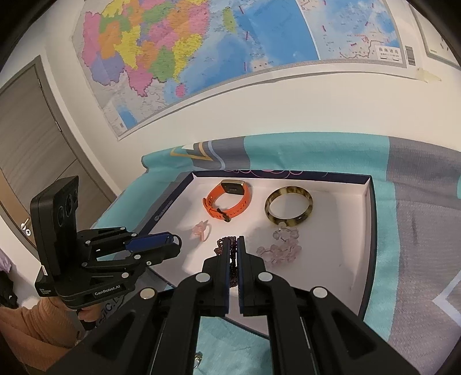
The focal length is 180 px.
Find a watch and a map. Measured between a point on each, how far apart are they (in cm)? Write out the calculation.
Watch: at (231, 186), depth: about 26.5 cm
Map: at (138, 61), depth: about 28.8 cm
Difference across the image: about 39.1 cm
Depth difference = 28.8 - 26.5 = 2.3 cm
Total distance = sqrt(difference across the image^2 + depth difference^2) = sqrt(39.1^2 + 2.3^2) = 39.2 cm
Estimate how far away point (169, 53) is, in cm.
24.9
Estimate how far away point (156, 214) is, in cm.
27.8
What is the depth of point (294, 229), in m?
0.176
